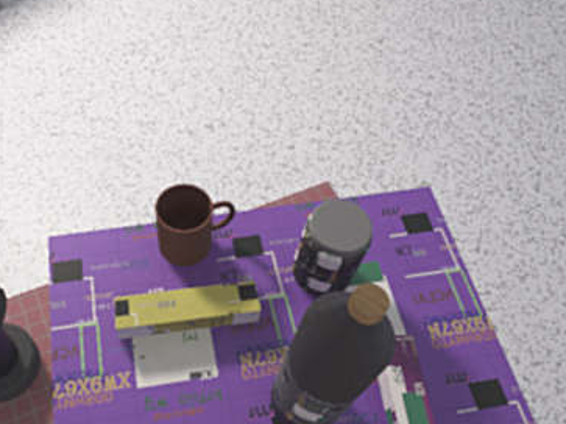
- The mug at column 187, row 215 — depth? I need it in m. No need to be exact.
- 0.83 meters
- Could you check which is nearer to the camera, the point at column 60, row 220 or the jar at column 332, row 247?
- the jar at column 332, row 247
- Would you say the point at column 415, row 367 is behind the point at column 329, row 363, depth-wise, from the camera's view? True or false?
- true
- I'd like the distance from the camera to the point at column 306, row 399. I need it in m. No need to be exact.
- 0.58 meters
